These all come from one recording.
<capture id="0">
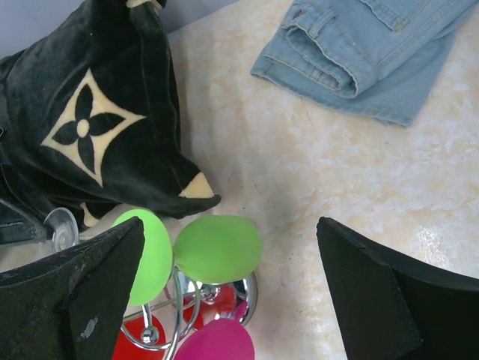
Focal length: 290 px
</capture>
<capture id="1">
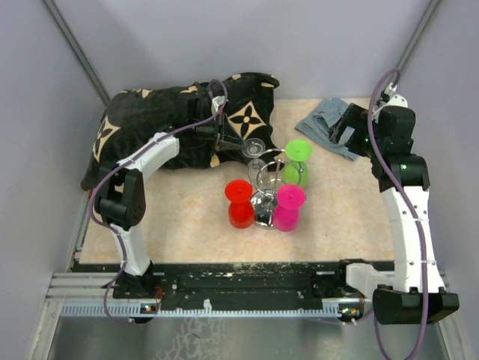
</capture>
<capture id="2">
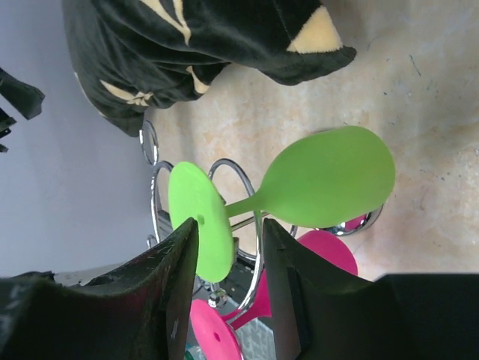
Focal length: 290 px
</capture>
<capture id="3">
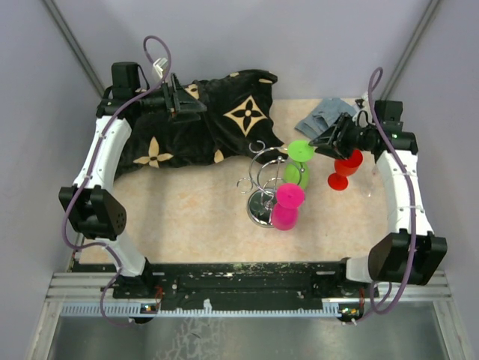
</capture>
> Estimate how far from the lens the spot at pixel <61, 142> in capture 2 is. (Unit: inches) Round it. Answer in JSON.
{"estimate_in": 31}
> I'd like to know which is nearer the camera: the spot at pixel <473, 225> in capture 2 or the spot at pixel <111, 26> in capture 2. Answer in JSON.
{"estimate": "spot at pixel <473, 225> in capture 2"}
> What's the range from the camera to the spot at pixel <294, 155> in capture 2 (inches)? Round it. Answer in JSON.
{"estimate_in": 9}
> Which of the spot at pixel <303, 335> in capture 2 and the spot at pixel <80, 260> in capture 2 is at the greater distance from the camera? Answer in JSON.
{"estimate": "spot at pixel <80, 260> in capture 2"}
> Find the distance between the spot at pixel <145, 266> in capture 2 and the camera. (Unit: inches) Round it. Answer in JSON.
{"estimate_in": 3}
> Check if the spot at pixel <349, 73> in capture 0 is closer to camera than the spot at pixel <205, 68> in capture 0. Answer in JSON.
{"estimate": true}
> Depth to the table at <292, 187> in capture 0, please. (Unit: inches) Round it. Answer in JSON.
{"estimate_in": 18}
